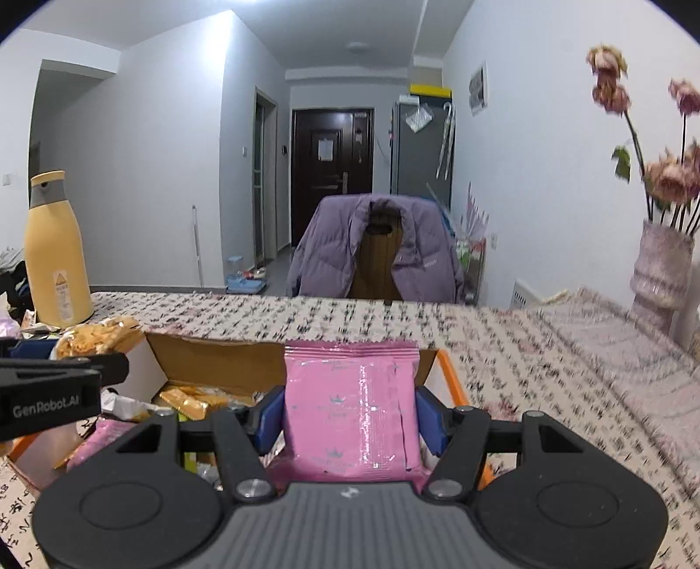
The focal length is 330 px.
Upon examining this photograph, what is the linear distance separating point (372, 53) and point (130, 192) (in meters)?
3.129

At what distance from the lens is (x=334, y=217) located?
1.119 metres

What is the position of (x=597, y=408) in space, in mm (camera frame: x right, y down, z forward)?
(301, 112, 302)

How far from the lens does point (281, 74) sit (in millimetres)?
3380

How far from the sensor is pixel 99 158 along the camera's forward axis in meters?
2.255

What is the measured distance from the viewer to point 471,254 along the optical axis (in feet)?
6.051

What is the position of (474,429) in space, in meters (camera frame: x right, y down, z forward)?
(0.033, 0.031, 0.080)

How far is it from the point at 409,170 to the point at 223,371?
111.68 inches

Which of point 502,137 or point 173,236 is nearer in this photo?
point 502,137

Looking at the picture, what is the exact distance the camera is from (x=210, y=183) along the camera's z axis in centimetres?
238.3

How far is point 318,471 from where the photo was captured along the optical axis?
0.350 ft

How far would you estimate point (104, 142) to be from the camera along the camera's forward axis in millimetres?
2193

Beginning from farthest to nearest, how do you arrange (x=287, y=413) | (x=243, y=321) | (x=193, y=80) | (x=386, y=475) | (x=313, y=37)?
(x=313, y=37), (x=193, y=80), (x=243, y=321), (x=287, y=413), (x=386, y=475)

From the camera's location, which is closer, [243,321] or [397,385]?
[397,385]

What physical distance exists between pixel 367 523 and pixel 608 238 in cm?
102.7

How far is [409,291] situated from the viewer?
1107mm

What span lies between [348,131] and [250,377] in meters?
4.605

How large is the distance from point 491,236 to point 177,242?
2.522 meters

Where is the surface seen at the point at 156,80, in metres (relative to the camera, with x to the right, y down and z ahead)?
(-1.782, -2.161, 1.980)

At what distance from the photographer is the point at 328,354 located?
0.155m

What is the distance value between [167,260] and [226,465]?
311.1 cm

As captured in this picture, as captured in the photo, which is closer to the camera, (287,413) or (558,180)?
(287,413)

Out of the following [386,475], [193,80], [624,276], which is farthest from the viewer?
[193,80]
